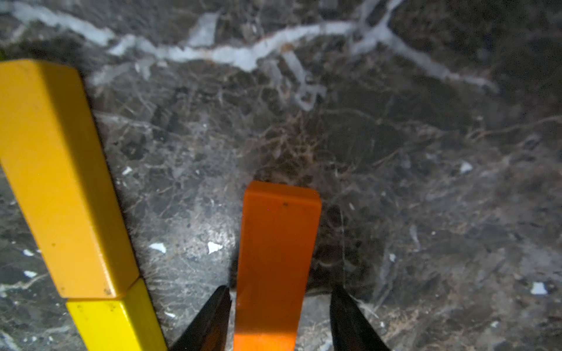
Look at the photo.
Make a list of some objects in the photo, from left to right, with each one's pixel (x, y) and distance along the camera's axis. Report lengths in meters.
yellow block: [52, 160]; 0.072 m
yellow block: [129, 323]; 0.093 m
orange block: [280, 223]; 0.073 m

